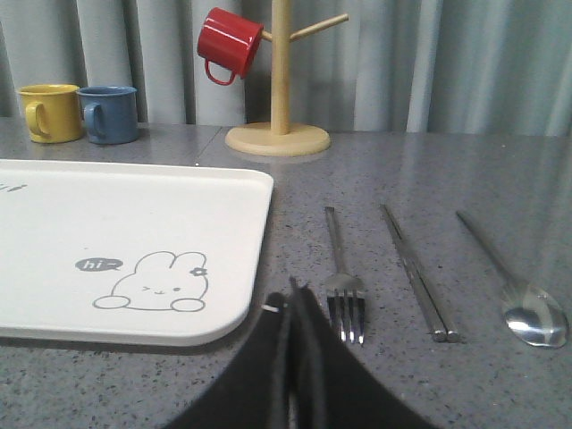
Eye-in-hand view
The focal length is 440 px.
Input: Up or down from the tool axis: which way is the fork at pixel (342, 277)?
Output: down
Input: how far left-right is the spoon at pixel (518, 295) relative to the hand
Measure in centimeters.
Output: right by 15.1 centimeters
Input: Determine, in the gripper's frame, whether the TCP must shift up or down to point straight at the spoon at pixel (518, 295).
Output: down
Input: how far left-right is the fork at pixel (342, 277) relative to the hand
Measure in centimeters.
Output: right by 3.6 centimeters
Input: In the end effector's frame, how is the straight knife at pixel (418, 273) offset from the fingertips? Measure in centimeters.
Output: right by 9.1 centimeters, then down by 8.4 centimeters, then forward by 17.7 centimeters
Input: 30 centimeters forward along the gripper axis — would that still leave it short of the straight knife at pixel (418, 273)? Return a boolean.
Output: false
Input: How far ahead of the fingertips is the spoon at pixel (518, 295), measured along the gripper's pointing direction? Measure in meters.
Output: around 0.156 meters
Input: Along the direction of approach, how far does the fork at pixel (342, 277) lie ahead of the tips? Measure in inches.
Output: around 6.3 inches
